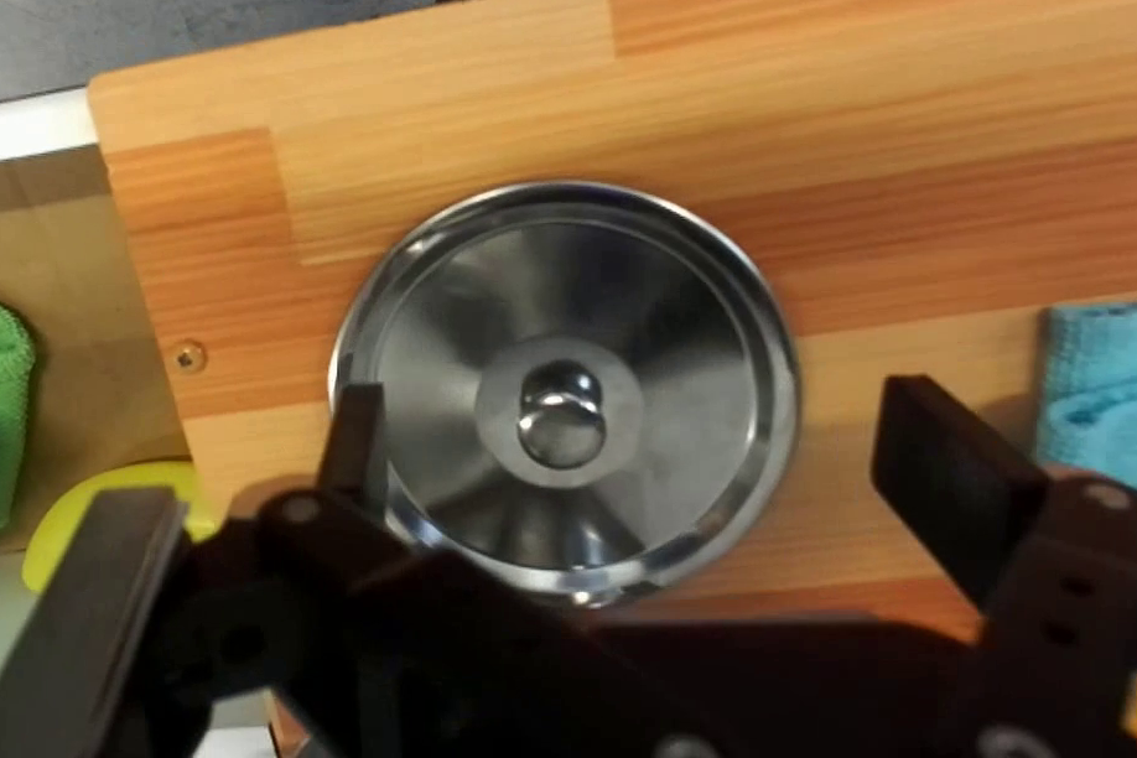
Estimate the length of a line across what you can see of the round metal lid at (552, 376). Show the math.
True size ≈ 9.7 cm
Edges: (362, 290), (778, 478)
Apparent size = sqrt((778 - 362)^2 + (478 - 290)^2) = 457 px
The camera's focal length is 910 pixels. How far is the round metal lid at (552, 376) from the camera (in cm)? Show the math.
Distance = focal length * true size / apparent size = 910 * 9.7 / 457 = 19.3 cm
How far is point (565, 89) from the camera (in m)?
0.18
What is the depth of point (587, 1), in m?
0.17
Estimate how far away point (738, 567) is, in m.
0.21
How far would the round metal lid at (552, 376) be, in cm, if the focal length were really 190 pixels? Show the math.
Distance = focal length * true size / apparent size = 190 * 9.7 / 457 = 4.0 cm
